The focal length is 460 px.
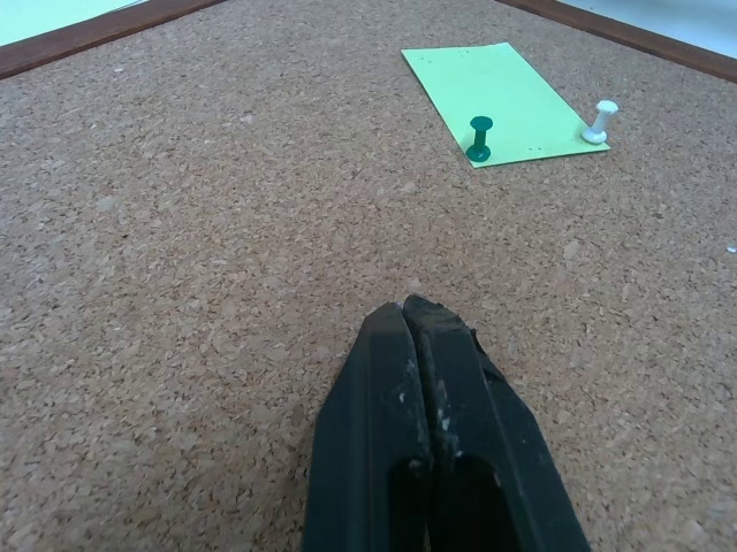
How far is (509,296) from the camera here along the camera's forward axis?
4.46 inches

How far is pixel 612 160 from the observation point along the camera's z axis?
0.496 ft

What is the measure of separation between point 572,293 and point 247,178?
3.75 inches

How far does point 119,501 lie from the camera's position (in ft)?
0.264

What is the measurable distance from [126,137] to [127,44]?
0.205 feet

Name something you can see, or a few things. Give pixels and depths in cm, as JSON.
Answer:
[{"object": "white pushpin", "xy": [599, 121], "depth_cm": 15.0}, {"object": "green pushpin", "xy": [480, 137], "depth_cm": 13.9}, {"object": "thin green note", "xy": [495, 86], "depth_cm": 17.4}]

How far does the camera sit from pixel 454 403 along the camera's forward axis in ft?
0.208

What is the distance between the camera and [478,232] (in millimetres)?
126

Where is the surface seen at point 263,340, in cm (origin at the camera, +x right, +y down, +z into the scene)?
(-2.4, 1.4, 10.1)

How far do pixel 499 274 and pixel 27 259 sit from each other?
11.8cm

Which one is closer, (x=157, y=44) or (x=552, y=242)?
(x=552, y=242)

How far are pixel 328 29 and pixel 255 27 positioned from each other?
0.102 ft

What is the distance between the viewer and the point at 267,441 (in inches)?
3.48

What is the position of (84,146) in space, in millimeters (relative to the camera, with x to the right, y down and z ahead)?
(-87, -41, 137)

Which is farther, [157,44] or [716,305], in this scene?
[157,44]

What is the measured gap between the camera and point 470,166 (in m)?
0.143

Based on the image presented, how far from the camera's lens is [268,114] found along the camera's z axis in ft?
0.502
